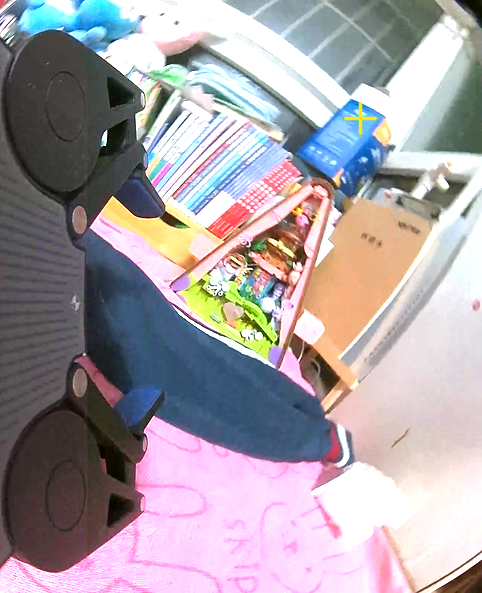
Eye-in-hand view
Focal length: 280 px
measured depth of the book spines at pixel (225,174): 48.2cm
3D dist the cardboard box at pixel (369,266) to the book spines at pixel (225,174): 30.5cm
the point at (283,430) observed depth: 18.6cm
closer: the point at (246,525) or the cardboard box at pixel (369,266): the point at (246,525)
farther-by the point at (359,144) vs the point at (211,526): 32.3cm
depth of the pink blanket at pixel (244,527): 11.6cm
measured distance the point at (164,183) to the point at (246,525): 49.4cm
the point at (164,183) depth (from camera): 46.0cm
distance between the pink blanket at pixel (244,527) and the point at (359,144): 58.8cm
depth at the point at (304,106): 56.8cm
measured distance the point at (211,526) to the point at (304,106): 79.9cm
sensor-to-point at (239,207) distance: 49.9cm
